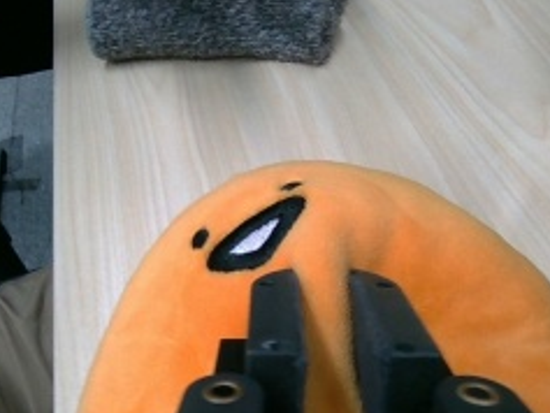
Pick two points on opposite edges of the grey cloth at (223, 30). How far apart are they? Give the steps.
Real span ≈ 15.1 cm
Opposite edges: (89, 30), (337, 30)
Span in pixels = 337 - 89 = 248 px
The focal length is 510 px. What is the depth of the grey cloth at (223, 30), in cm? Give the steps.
Depth = focal length * real span / span in pixels = 510 * 15.1 / 248 = 31.1 cm
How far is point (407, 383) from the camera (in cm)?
7.4
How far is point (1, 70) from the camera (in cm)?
124.5
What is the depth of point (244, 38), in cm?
28.8
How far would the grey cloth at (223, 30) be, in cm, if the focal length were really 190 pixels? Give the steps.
Depth = focal length * real span / span in pixels = 190 * 15.1 / 248 = 11.6 cm
